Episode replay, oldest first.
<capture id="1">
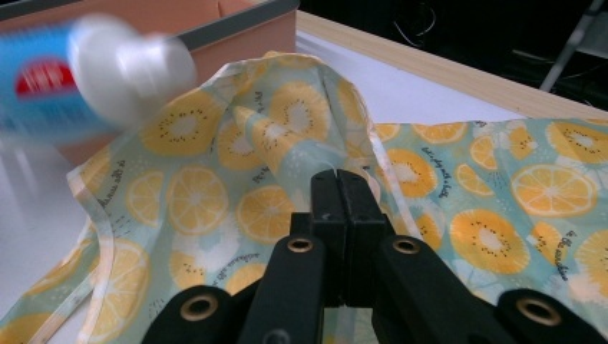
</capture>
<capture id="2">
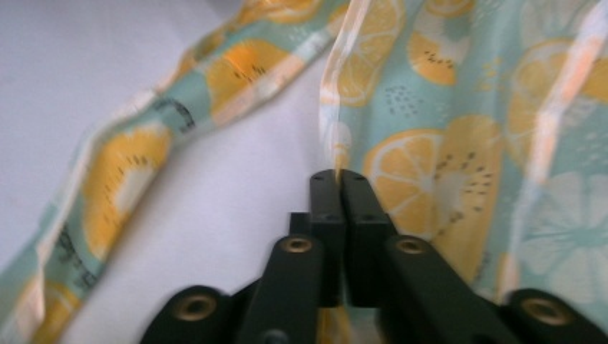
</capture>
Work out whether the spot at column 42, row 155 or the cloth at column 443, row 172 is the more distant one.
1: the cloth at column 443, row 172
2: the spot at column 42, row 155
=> 2
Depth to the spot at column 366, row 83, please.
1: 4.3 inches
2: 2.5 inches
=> 1
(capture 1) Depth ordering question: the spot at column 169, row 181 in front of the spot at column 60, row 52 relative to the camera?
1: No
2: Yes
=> 1
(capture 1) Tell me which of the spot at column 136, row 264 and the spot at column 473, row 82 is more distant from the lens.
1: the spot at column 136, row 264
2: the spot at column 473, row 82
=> 2
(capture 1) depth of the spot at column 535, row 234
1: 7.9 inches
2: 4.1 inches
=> 1
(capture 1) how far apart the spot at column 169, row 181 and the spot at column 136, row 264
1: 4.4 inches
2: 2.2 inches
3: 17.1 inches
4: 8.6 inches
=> 2
